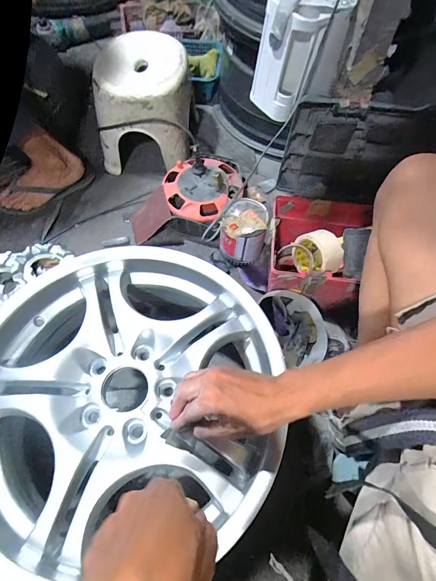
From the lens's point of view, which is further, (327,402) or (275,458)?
(275,458)

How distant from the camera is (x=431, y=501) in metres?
0.27

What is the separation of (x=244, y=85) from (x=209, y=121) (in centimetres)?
17.7

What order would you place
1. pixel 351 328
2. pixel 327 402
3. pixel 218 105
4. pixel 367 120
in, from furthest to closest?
pixel 218 105
pixel 351 328
pixel 367 120
pixel 327 402

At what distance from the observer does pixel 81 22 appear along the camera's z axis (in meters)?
1.08

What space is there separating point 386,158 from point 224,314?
421 mm

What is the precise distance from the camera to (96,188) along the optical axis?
88.0cm

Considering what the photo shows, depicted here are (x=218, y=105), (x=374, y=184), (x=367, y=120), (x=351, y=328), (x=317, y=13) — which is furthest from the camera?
(x=218, y=105)

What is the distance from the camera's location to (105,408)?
45.3 centimetres

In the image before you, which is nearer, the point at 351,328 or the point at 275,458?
the point at 275,458

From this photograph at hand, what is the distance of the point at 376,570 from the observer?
0.30m

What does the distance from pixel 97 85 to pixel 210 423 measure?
2.494 ft

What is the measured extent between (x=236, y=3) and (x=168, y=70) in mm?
201

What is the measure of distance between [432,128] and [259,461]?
0.59 metres

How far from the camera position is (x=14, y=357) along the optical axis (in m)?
0.51

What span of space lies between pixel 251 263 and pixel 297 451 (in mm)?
411

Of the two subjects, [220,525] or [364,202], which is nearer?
[220,525]

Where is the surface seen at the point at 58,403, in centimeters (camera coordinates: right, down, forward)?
(-22.3, 15.8, 45.0)

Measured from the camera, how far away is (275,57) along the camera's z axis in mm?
499

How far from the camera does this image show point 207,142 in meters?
0.96

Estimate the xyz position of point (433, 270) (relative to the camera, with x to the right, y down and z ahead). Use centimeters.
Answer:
(25.7, -2.4, 38.4)

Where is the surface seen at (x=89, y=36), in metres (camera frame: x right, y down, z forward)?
(-0.443, -0.873, 1.106)

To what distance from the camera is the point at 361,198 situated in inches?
26.49
